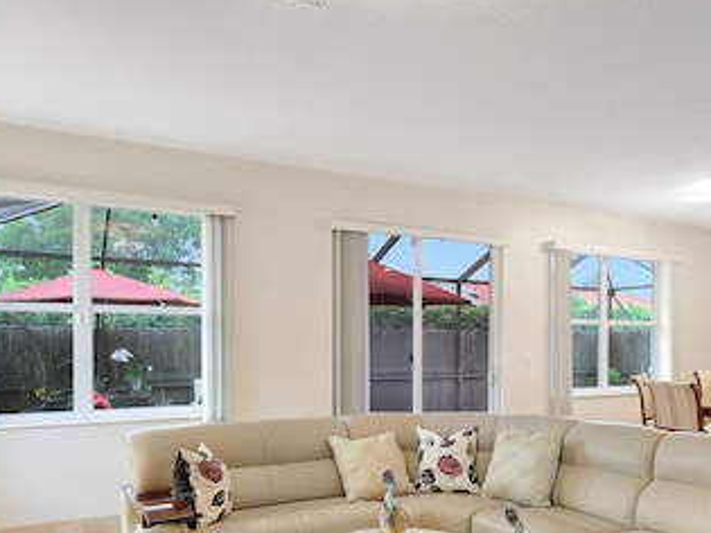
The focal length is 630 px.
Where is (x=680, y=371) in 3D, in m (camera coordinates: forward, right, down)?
(7.46, 4.05, 1.31)

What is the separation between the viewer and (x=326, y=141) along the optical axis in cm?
484

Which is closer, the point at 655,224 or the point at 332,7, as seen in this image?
the point at 332,7

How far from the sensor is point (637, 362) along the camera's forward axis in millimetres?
7543

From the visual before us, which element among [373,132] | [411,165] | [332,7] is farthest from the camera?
[411,165]

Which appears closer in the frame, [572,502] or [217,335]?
[572,502]

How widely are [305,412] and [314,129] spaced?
2.32 m

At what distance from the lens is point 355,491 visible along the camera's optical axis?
361 cm

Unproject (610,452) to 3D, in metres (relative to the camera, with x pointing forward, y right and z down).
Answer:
(3.38, 1.45, 1.06)

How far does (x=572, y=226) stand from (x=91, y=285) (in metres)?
4.87

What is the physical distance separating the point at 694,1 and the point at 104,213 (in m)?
4.03

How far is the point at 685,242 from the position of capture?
7733 mm

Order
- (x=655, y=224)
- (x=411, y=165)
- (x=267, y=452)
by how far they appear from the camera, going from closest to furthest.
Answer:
(x=267, y=452)
(x=411, y=165)
(x=655, y=224)

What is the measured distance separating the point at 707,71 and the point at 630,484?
2.26 meters

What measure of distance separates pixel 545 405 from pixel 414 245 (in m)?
2.26

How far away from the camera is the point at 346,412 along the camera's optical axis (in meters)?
5.47

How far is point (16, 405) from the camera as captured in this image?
15.0 feet

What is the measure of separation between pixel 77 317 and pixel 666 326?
651 centimetres

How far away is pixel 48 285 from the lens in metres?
4.74

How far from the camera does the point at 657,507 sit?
115 inches

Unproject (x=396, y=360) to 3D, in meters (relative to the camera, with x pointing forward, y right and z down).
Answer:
(6.03, 0.41, 0.92)

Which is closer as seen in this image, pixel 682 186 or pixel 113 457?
pixel 113 457

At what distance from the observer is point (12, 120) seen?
460 centimetres
